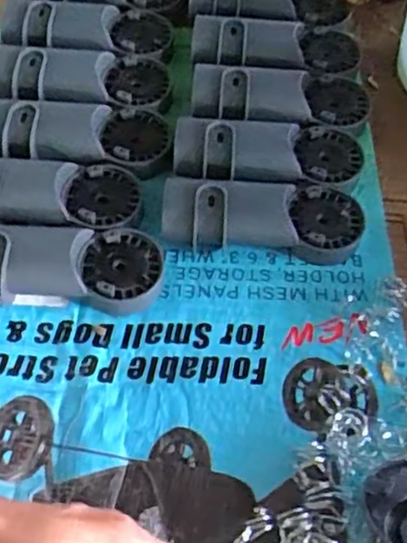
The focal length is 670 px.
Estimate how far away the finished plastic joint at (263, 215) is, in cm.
54.8
